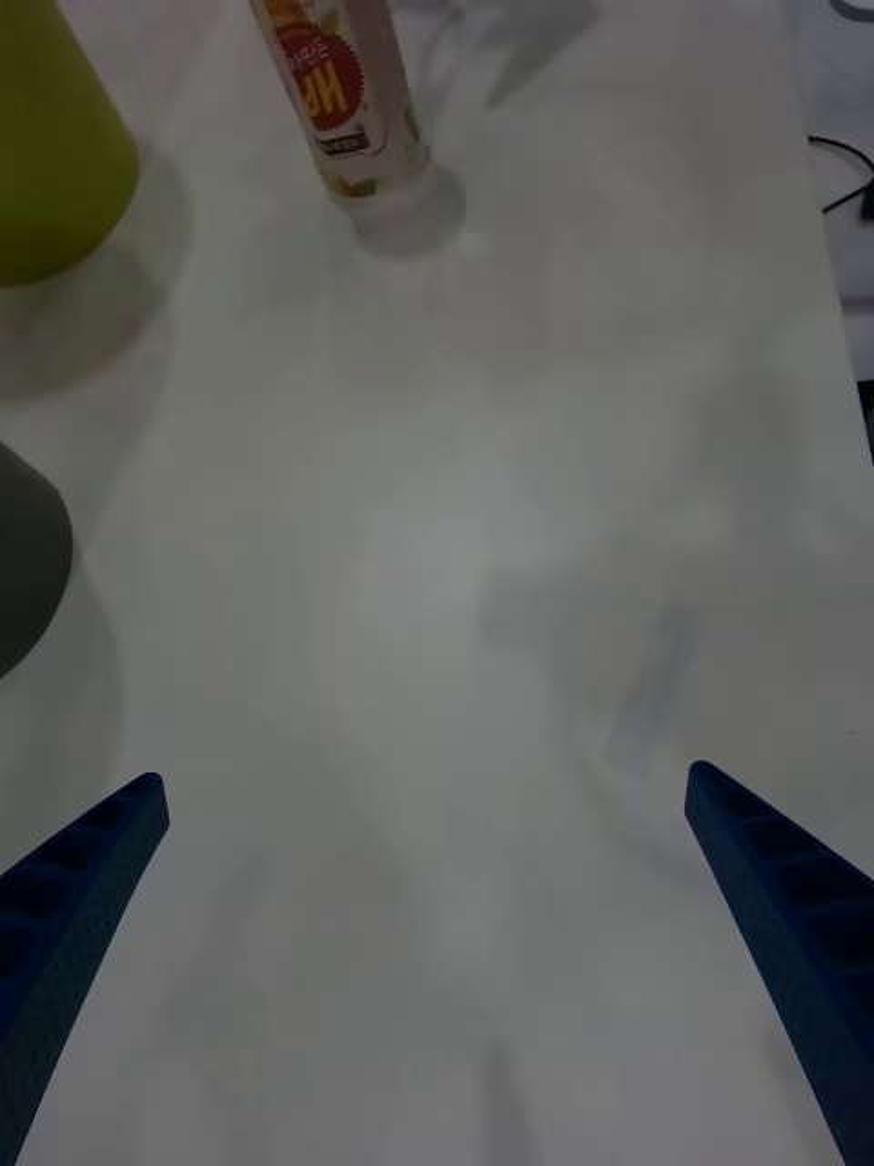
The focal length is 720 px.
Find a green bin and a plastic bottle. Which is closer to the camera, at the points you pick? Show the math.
Green bin: at (46, 146), depth ≈ 43.3 cm
Plastic bottle: at (357, 112), depth ≈ 37.9 cm
Depths: 37.9 < 43.3
Closer to the camera: plastic bottle
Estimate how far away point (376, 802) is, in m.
0.336
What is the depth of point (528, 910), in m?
0.308
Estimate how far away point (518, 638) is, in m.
0.347
